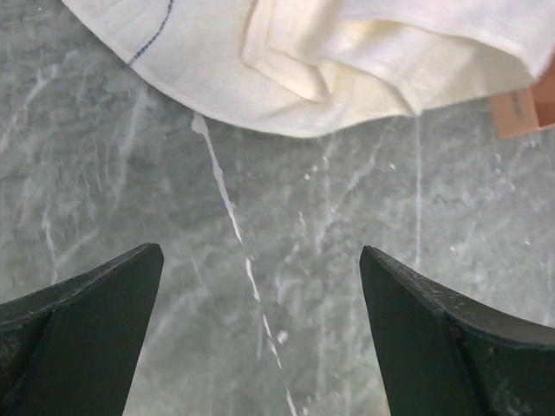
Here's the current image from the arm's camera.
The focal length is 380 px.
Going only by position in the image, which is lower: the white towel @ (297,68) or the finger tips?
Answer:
the finger tips
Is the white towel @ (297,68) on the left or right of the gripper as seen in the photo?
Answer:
right
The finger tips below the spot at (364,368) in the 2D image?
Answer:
no
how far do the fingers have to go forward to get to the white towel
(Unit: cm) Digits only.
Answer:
17.2
